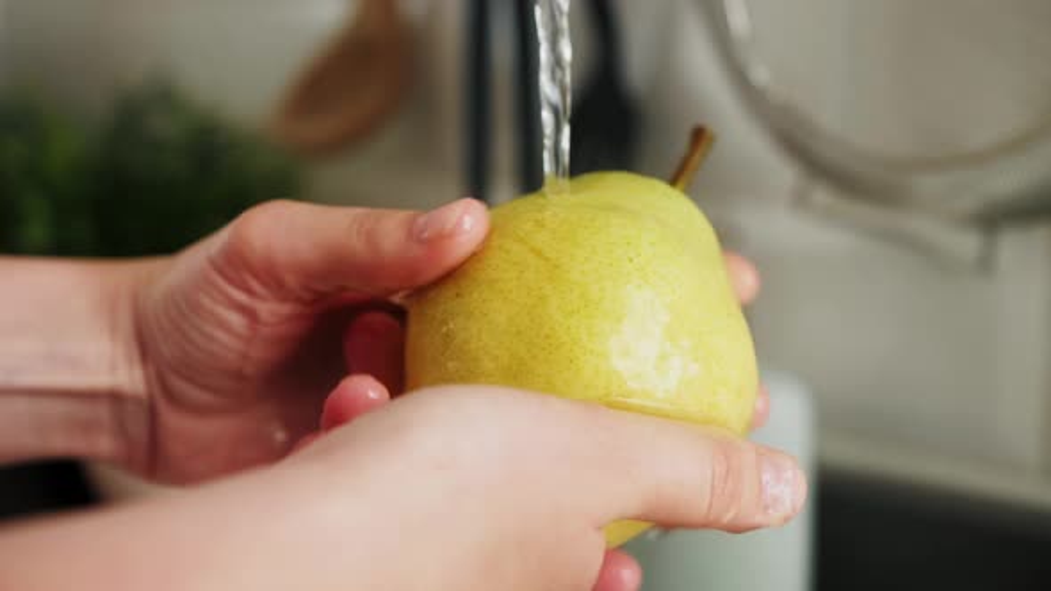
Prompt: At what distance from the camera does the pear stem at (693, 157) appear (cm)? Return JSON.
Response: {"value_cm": 40.8}

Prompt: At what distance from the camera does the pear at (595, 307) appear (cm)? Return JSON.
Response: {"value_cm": 35.6}

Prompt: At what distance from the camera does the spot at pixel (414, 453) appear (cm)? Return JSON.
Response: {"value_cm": 31.0}

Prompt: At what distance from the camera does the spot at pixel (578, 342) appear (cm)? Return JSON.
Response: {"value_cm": 35.3}

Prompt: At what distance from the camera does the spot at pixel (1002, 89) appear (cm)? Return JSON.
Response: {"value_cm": 58.4}

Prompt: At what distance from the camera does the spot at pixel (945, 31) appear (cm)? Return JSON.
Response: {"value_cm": 59.9}

